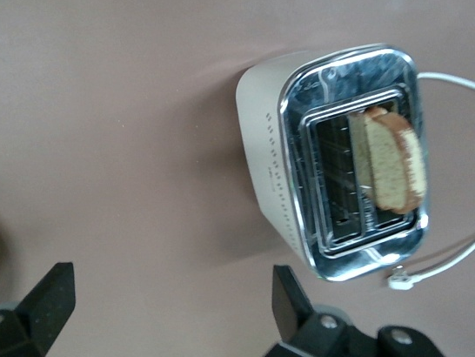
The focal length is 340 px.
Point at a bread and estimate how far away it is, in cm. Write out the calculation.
Location: (384, 141)
Endpoints: (381, 107), (396, 212)
Apparent span = sqrt((396 - 381)^2 + (212 - 107)^2) = 106 px
True span ≈ 10.5 cm
Depth = focal length * true span / apparent span = 340 * 10.5 / 106 = 33.7 cm
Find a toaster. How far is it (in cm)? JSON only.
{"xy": [296, 99], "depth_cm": 31.6}
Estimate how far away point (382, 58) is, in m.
0.322
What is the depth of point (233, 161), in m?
0.512
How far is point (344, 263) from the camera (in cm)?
36.9
